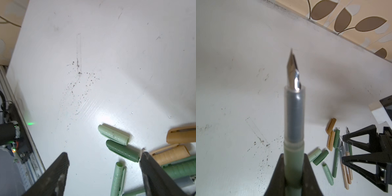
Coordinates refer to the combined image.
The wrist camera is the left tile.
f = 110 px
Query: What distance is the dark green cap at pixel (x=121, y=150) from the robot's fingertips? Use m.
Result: 0.10 m
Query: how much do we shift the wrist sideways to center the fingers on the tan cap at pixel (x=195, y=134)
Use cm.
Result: right 11 cm
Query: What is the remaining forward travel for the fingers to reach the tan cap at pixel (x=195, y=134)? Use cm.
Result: 4 cm
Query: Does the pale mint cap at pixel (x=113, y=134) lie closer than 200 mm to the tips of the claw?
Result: yes
